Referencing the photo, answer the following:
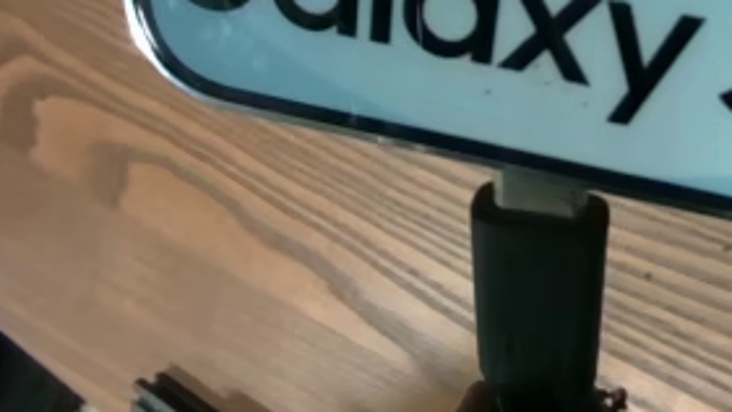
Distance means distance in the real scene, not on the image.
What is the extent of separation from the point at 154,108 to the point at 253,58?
493mm

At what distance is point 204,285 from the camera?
522 mm

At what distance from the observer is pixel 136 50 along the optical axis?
553 mm

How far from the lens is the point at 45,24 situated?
2.080 feet

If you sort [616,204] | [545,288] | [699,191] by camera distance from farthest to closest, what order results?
1. [616,204]
2. [545,288]
3. [699,191]

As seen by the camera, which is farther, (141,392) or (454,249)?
(141,392)

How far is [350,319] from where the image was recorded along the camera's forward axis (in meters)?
0.436

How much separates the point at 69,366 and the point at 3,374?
5.377ft

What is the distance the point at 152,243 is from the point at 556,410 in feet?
1.624

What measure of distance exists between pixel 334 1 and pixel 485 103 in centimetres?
1.3

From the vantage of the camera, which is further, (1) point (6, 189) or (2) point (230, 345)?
(1) point (6, 189)

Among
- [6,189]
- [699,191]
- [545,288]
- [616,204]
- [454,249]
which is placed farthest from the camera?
[6,189]

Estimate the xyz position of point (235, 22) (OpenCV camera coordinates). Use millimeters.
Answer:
(-10, -14, 66)

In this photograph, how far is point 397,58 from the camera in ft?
0.206

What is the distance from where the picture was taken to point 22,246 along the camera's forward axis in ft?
2.246

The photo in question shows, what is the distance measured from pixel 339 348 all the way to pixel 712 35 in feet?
1.310

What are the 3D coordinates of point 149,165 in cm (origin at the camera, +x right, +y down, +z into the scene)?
(-12.8, -2.6, 55.4)

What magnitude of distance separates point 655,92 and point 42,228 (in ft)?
2.133

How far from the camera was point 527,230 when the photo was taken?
79mm

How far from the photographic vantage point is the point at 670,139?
0.058 m

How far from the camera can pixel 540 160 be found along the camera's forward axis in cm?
6.3

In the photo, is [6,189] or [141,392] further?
[6,189]

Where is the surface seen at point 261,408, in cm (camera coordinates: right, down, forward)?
(-5.3, 10.8, 49.3)
